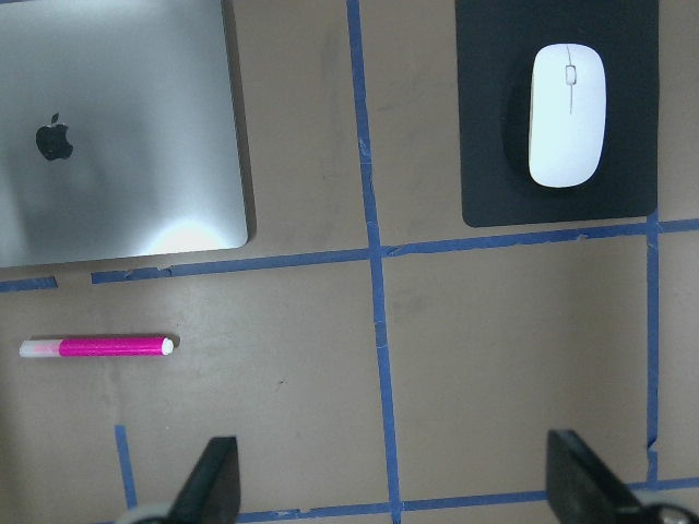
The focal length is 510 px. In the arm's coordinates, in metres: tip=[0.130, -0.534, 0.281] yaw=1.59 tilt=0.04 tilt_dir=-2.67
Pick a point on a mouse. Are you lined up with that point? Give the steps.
Mouse: pixel (569, 81)
Going straight down, the gripper lands at: (372, 303)
Offset right in the picture ≈ 0.155 m
Offset up in the picture ≈ 0.177 m
Picture right, in the arm's axes = (cos(yaw), sin(yaw)) = (cos(1.59), sin(1.59)) = (-0.019, 1.000)
Picture up, in the arm's axes = (-sin(yaw), cos(yaw)) = (-1.000, -0.019)
Move = offset right · picture right + offset up · picture up = 0.155 · (-0.019, 1.000) + 0.177 · (-1.000, -0.019) = (-0.180, 0.152) m
New position = tip + move = (0.130, -0.534) + (-0.180, 0.152) = (-0.050, -0.382) m
Length of the move = √((-0.180)² + 0.152²) = 0.236 m
Lined up (within 0.02 m)? 0.236 ≥ 0.02, so no
